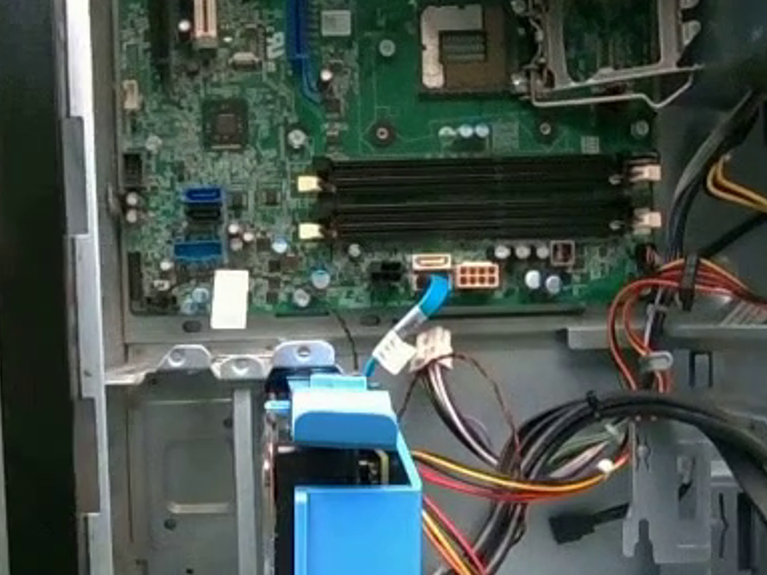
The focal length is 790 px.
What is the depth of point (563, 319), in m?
0.373
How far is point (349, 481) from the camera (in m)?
0.132
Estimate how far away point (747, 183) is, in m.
0.370
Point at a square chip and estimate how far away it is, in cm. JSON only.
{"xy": [223, 115], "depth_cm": 35.8}
